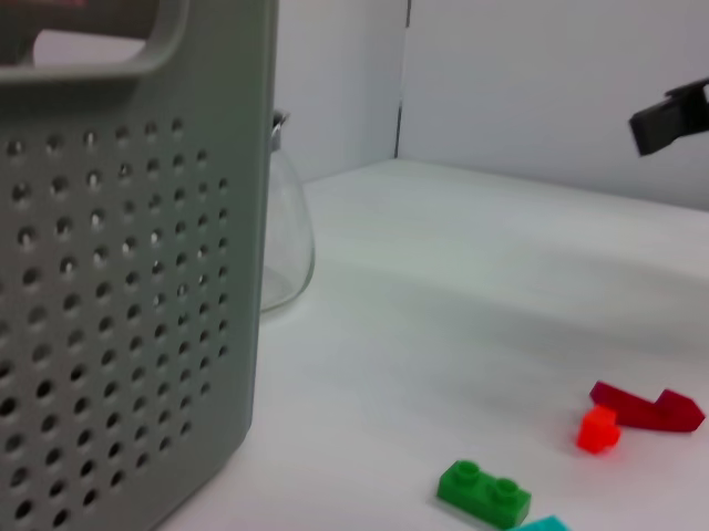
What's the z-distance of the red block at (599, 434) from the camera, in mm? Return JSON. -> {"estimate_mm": 295}
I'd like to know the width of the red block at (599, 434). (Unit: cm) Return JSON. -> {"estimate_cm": 1.7}
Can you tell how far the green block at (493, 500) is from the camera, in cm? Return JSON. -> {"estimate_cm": 25.0}
